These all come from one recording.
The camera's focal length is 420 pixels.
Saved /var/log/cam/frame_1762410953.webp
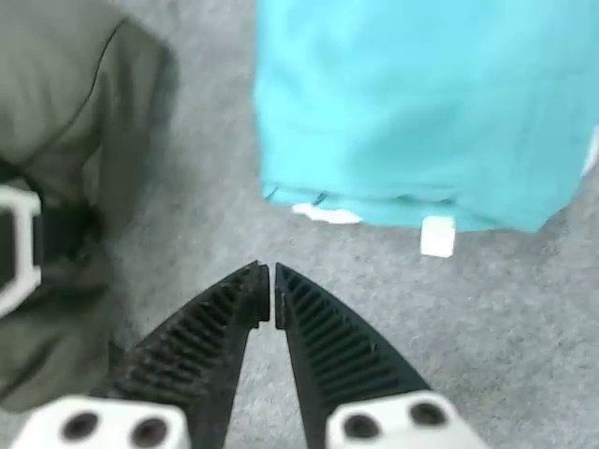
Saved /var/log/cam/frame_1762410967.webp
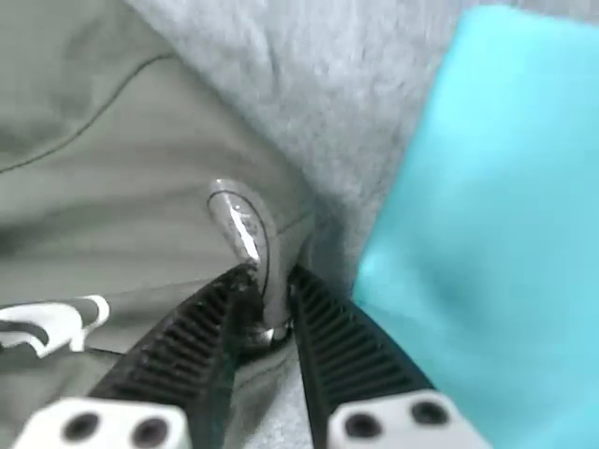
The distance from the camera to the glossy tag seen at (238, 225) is 135mm.
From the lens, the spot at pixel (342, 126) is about 148mm away.
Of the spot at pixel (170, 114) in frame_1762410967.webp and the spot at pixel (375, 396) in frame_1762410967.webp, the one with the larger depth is the spot at pixel (170, 114) in frame_1762410967.webp.
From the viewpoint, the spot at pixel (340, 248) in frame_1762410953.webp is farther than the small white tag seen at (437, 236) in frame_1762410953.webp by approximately 53mm.
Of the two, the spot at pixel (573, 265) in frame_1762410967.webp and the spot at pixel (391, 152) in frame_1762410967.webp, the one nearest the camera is the spot at pixel (573, 265) in frame_1762410967.webp.
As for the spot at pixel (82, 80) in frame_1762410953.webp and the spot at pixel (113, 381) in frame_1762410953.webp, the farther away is the spot at pixel (82, 80) in frame_1762410953.webp.
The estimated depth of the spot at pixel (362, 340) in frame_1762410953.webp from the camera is 99mm.
